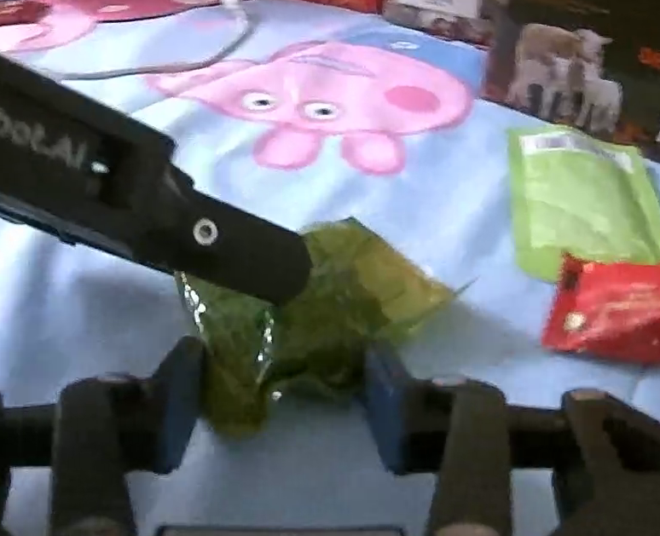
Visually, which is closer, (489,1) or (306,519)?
(306,519)

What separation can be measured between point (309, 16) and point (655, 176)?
0.264 m

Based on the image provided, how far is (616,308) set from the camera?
0.166 metres

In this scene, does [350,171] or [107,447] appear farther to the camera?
[350,171]

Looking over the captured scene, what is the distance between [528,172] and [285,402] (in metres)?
0.151

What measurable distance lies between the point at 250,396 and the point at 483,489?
77 millimetres

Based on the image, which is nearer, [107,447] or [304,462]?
[107,447]

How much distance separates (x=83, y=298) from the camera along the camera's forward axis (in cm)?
18.1

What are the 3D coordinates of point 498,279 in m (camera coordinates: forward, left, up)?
(0.198, -0.054, -0.004)

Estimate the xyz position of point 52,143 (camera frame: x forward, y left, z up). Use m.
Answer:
(0.082, 0.039, 0.017)

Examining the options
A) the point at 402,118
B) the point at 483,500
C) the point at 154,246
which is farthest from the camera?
the point at 402,118

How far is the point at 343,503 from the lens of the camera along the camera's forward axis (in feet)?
0.444

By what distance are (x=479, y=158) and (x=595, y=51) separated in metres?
0.084

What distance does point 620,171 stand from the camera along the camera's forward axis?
0.810ft

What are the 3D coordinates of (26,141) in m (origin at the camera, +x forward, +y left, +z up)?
(0.080, 0.042, 0.017)

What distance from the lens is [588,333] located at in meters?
0.166

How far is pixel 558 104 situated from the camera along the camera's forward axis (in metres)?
0.295

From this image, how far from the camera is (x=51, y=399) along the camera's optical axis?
0.497 ft

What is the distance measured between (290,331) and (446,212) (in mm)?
105

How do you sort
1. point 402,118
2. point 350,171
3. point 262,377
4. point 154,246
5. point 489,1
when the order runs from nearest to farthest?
point 154,246
point 262,377
point 350,171
point 402,118
point 489,1

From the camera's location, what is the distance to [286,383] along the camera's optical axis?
140 millimetres

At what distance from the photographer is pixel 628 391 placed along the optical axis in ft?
0.531
